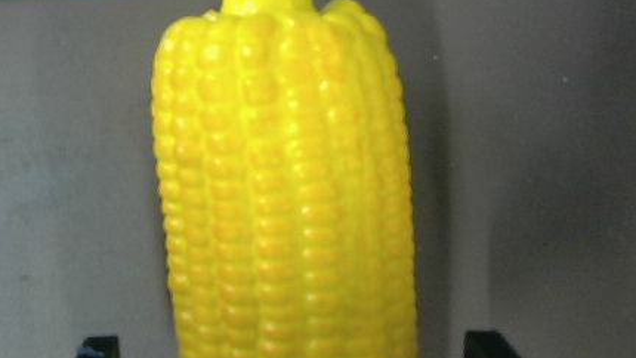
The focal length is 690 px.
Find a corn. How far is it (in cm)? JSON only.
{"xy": [280, 126], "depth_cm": 12.4}
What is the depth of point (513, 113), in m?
0.168
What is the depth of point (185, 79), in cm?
13.1
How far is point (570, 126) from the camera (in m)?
0.169
